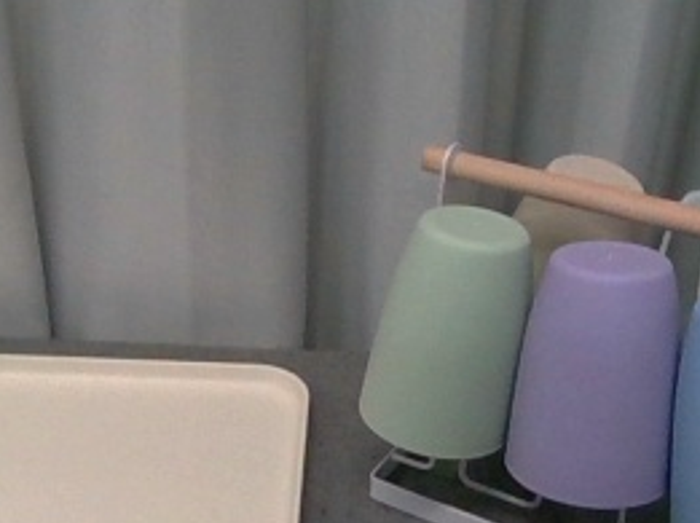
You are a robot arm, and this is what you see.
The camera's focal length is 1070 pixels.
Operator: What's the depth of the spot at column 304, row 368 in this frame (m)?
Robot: 0.700 m
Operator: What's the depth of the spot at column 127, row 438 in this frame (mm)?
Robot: 616 mm
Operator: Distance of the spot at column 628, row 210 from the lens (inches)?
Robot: 20.2 in
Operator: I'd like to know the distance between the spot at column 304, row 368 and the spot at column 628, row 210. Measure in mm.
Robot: 263 mm
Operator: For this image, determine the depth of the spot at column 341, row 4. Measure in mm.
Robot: 653 mm
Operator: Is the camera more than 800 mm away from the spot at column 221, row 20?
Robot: No
